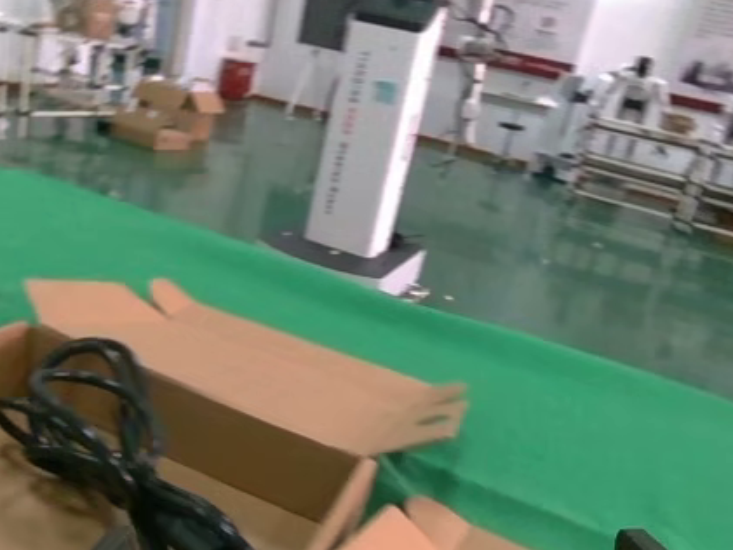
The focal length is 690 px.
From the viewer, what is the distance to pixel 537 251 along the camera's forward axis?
422.7cm

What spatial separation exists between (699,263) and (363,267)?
319.7cm

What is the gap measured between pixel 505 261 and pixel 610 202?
8.224 ft

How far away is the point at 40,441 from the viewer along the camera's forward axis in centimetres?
35.7

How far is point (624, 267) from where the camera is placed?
14.190 feet

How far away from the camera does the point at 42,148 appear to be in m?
4.10

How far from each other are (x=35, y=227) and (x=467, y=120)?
2220mm

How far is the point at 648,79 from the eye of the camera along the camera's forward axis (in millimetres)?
5822

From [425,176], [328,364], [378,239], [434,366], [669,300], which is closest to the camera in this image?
[328,364]

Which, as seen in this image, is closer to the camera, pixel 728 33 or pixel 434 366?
pixel 434 366

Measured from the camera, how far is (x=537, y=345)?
722 mm

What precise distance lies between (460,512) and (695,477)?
8.81 inches

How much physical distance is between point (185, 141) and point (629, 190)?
12.335 feet

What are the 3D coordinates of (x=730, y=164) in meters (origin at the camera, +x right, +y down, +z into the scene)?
(2.971, -0.907, 5.721)

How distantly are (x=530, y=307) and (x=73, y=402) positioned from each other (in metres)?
3.05

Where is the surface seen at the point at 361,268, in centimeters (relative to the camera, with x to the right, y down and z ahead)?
(-2.2, -2.2, 247.0)

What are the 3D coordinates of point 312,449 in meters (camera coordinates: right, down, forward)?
(-0.031, 0.099, 0.388)

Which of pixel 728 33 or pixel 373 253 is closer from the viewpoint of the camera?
pixel 373 253

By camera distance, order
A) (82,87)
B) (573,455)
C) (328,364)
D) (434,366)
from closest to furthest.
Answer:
(573,455)
(328,364)
(434,366)
(82,87)

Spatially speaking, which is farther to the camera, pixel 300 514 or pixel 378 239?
pixel 378 239

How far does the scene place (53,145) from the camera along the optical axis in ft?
13.89

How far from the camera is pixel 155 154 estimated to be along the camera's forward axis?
4.59 meters

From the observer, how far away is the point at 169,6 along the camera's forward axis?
19.862 feet
